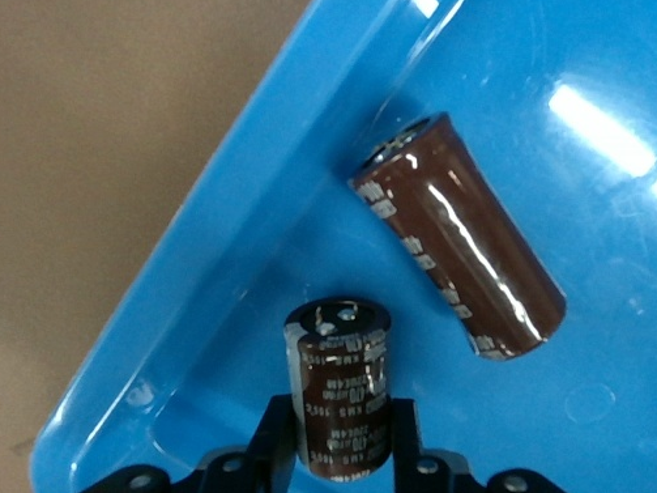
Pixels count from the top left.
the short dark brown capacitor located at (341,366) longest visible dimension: 5.2 cm
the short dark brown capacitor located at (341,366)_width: 2.6 cm
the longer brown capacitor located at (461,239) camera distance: 12.0 cm
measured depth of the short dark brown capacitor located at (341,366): 13.2 cm
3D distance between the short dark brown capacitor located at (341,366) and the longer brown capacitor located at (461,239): 4.5 cm
